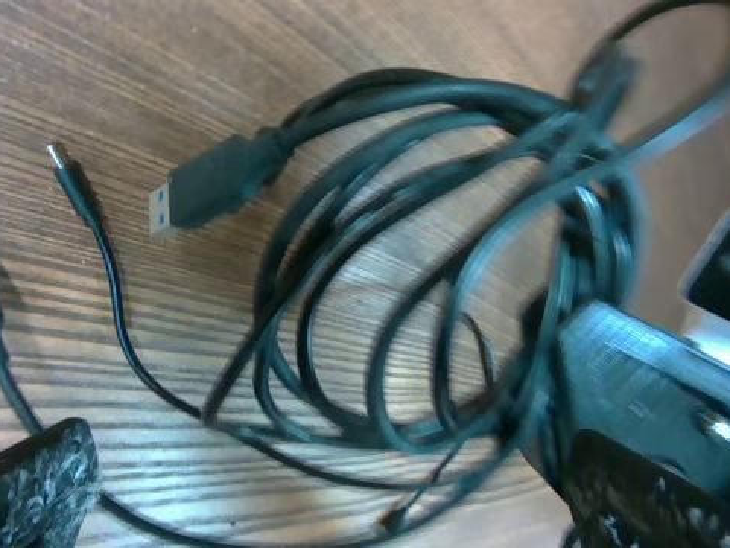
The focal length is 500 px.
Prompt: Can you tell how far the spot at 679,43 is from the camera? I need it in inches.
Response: 17.0 in

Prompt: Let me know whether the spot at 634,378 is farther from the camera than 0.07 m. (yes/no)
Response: yes

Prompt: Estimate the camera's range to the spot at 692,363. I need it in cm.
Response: 13.6 cm

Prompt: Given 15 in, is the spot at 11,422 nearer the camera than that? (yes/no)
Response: yes

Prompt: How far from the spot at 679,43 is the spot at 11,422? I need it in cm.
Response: 53.3 cm

